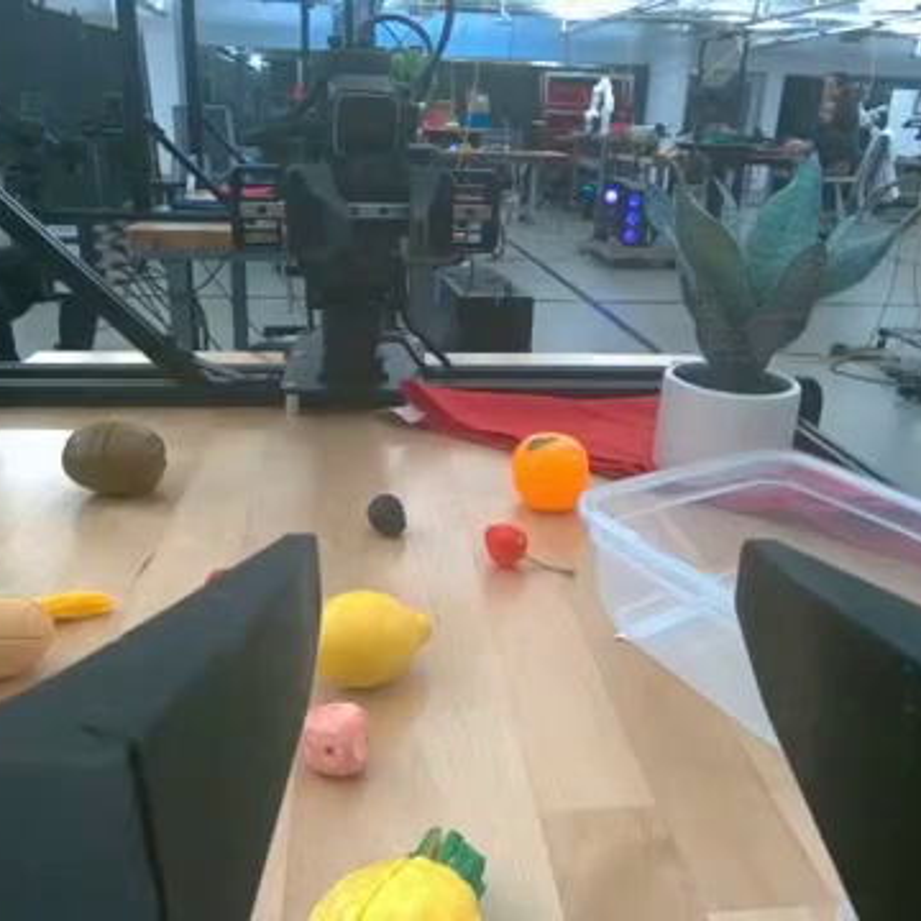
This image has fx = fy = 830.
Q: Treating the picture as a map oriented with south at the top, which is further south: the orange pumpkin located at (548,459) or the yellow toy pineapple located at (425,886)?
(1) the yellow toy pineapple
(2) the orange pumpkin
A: (2) the orange pumpkin
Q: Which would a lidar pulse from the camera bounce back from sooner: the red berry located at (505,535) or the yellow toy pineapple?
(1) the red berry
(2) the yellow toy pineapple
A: (2) the yellow toy pineapple
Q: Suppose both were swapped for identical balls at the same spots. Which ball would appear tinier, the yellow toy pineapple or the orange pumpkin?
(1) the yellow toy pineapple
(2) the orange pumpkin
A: (2) the orange pumpkin
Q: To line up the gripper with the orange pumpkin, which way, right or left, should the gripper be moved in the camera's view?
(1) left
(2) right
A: (2) right
